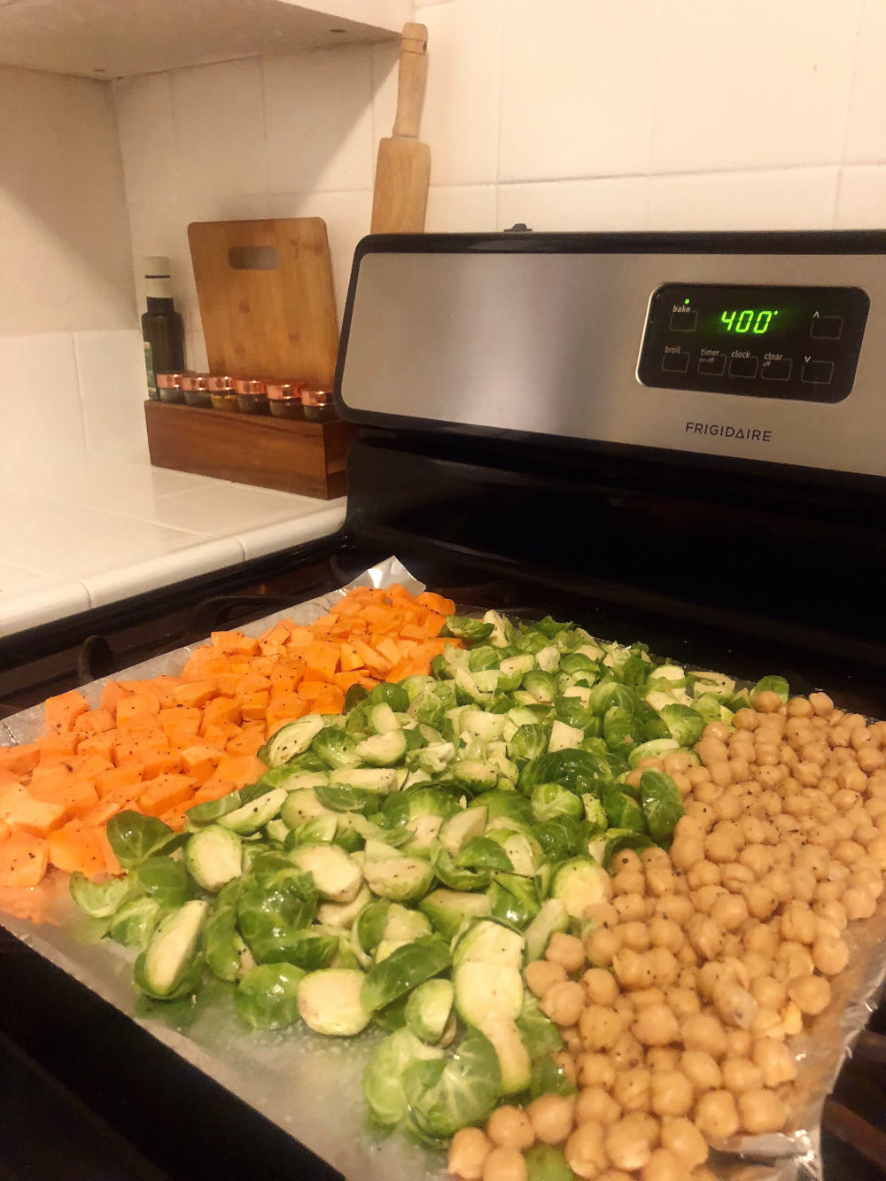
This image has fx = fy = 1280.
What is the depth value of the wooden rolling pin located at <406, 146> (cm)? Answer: 143.3 cm.
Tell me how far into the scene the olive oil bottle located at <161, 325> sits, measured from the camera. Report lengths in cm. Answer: 173.5 cm.
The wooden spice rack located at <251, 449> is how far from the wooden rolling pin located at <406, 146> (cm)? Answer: 39.5 cm.
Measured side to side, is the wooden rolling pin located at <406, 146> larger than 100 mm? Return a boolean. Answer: False
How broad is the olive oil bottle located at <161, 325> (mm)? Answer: 55 mm.
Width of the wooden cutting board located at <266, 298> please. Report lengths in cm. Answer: 23.2 cm.
